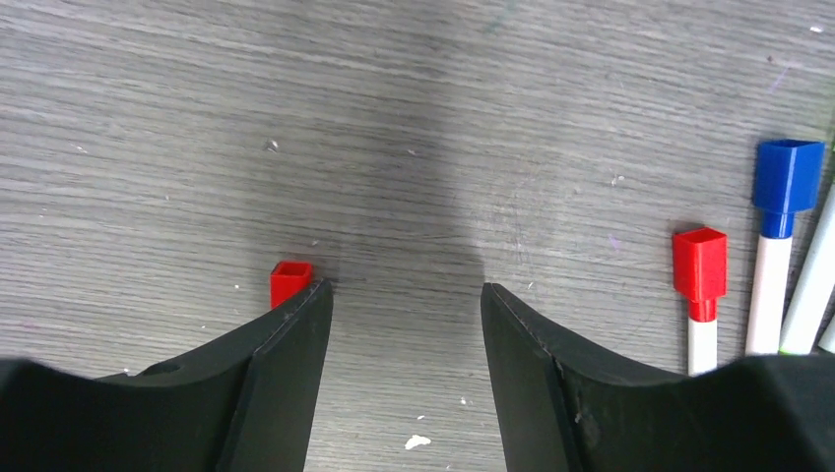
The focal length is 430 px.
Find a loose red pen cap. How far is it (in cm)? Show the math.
Position in the image: (289, 281)
Opposite edges: (269, 290), (309, 263)
Size in pixels = sqrt((309 - 269)**2 + (290 - 263)**2) = 48 px
True size ~ 1.6 cm
Depth = focal length * true size / size in pixels = 430 * 1.6 / 48 = 14.3 cm
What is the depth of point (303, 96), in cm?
13.3
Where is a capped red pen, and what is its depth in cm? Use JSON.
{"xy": [700, 285], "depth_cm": 15.0}
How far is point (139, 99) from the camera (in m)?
0.13
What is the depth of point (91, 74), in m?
0.13
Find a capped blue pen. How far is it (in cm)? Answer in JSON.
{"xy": [785, 206], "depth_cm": 14.2}
